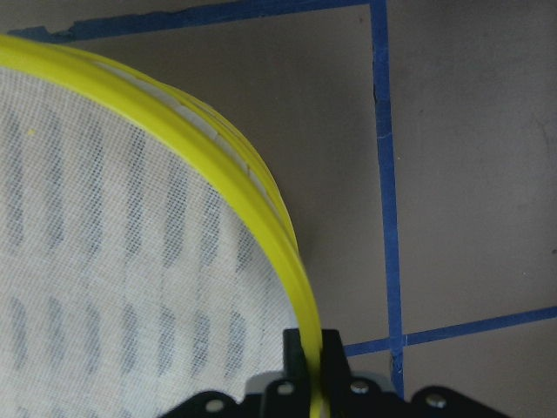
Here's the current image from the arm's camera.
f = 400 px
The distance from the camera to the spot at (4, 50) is 10.1 cm.
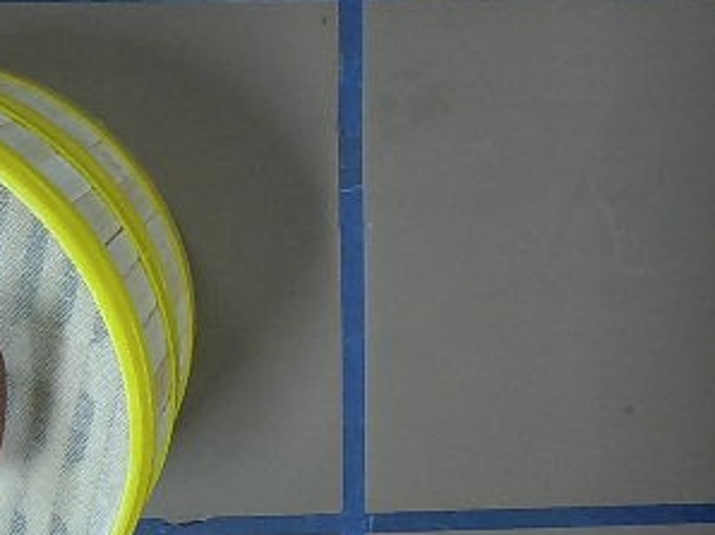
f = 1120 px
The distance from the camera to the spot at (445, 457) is 50.0 cm.
